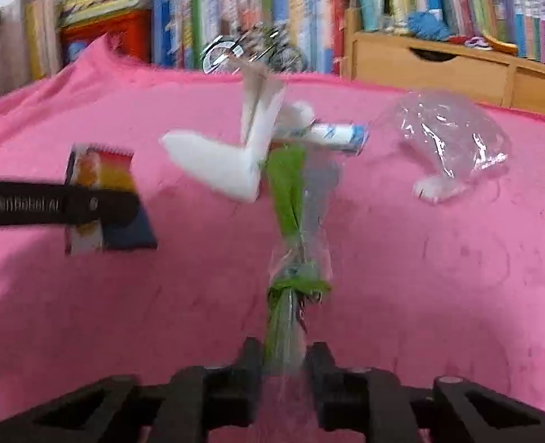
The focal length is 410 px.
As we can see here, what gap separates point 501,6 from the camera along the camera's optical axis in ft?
1.691

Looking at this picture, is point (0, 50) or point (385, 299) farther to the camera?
point (0, 50)

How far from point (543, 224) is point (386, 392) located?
278mm

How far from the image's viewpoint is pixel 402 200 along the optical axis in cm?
31.3

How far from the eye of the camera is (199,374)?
85 millimetres

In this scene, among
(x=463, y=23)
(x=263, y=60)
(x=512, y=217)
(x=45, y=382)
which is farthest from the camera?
(x=263, y=60)

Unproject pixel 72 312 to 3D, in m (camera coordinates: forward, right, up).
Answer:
(0.224, -0.119, -0.052)

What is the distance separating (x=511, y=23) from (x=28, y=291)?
0.677 meters

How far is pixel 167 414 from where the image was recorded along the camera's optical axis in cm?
6.9

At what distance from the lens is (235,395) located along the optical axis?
85mm

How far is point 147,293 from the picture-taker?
0.237m

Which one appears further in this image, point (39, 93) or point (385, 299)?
point (39, 93)

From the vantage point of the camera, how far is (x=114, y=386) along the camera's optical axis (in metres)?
0.080

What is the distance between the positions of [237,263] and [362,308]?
82mm

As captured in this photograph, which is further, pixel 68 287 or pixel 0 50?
pixel 0 50

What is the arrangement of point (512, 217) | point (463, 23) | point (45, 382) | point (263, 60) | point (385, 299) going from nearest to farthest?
point (45, 382)
point (385, 299)
point (512, 217)
point (463, 23)
point (263, 60)

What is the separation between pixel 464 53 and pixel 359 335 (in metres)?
0.507

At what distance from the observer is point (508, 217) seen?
29.1 cm

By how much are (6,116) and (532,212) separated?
0.674 m

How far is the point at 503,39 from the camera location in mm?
530

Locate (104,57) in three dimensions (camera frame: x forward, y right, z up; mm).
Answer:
(679, -307, 303)

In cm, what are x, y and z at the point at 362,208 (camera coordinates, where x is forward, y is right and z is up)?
(30.5, 6.6, 1.0)

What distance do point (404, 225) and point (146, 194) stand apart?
8.14 inches
